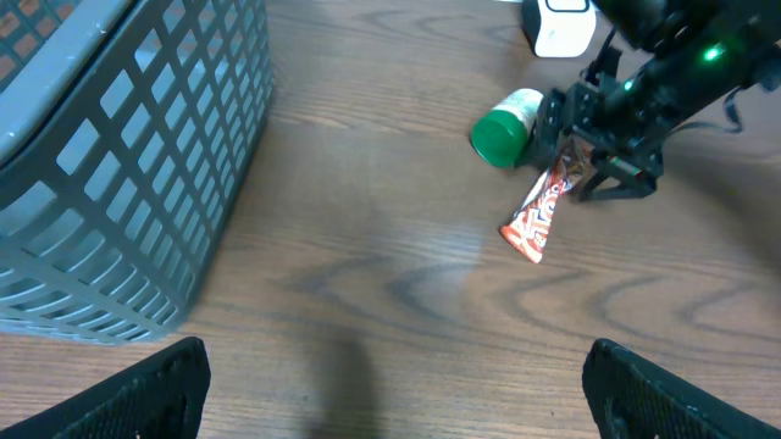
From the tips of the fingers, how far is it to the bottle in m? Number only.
0.399

